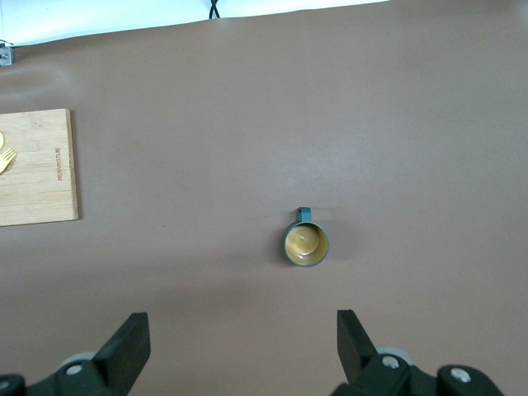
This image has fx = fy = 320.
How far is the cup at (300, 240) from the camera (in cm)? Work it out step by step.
Physical size ≈ 8.8 cm
Endpoints: (284, 251), (321, 227)
Apparent size = sqrt((321 - 284)^2 + (251 - 227)^2) = 44 px
Depth = focal length * physical size / apparent size = 320 * 8.8 / 44 = 64.0 cm
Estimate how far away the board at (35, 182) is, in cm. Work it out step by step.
Physical size ≈ 23.4 cm
Endpoints: (30, 112), (39, 222)
Apparent size = sqrt((39 - 30)^2 + (222 - 112)^2) = 110 px
Depth = focal length * physical size / apparent size = 320 * 23.4 / 110 = 68.1 cm
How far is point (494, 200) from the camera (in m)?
0.66
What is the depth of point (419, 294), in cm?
66.0
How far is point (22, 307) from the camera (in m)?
0.69
